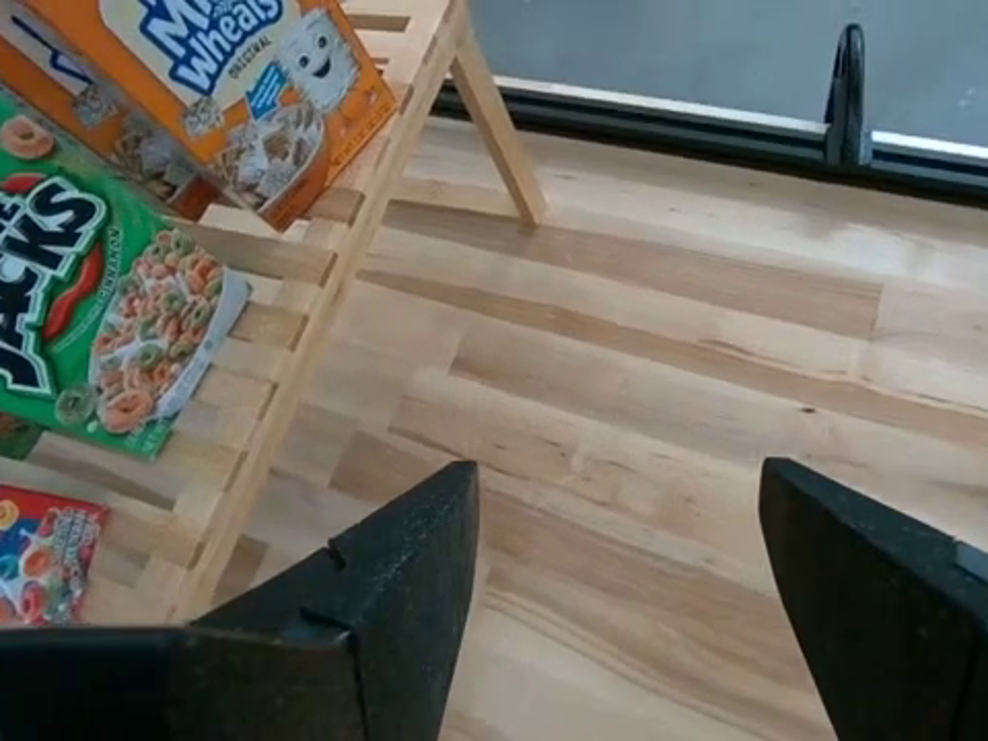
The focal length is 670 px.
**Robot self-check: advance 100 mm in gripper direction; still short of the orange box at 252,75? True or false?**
true

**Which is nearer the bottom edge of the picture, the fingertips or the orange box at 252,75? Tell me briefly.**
The fingertips are closer to the bottom edge than the orange box at 252,75.

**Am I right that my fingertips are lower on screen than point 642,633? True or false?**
False.

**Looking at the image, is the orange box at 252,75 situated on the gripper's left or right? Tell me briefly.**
Pretty sure it's left.

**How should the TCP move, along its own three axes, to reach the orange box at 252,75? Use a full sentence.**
Move the gripper 114 mm left, 70 mm up and 142 mm forward.

